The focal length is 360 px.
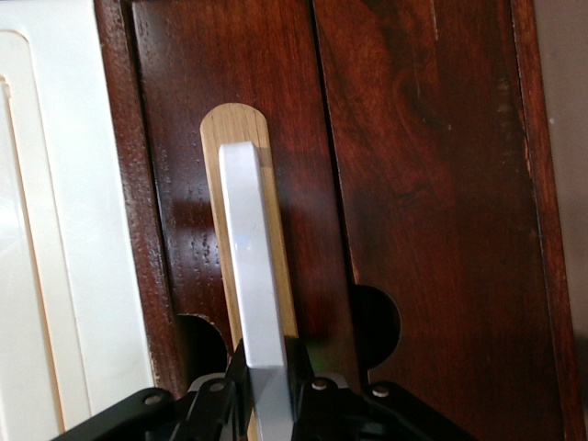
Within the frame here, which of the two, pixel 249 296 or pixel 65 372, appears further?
pixel 65 372

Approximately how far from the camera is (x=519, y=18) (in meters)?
0.161

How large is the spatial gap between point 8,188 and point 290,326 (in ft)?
0.427

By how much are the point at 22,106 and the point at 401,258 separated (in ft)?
0.571

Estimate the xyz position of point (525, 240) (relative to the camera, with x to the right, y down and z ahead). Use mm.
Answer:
(108, 7, 167)

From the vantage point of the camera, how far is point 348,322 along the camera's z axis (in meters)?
0.162

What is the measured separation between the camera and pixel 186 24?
0.491 ft

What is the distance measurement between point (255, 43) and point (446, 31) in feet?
0.281

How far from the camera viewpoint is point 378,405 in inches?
4.05

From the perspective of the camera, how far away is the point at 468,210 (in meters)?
0.164

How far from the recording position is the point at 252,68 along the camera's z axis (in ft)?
0.501

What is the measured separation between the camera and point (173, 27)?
0.150 m

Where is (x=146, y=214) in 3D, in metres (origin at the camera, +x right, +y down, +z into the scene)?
(-0.064, -0.005, 0.152)

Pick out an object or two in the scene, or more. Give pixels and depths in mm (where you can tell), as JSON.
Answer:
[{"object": "pale wood strip", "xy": [231, 138]}, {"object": "handle", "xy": [253, 277], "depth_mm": 128}]

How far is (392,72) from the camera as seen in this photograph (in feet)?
0.519

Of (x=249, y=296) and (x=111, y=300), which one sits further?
(x=111, y=300)

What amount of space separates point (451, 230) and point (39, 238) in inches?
7.11
